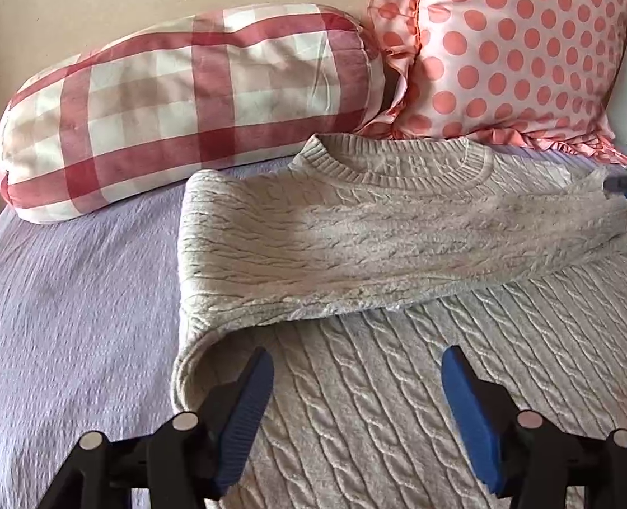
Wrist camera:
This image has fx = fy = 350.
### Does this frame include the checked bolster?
yes

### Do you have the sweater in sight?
yes

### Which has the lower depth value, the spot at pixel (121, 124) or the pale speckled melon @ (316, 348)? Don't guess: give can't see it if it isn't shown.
can't see it

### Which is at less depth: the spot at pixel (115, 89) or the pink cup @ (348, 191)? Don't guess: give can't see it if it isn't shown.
can't see it

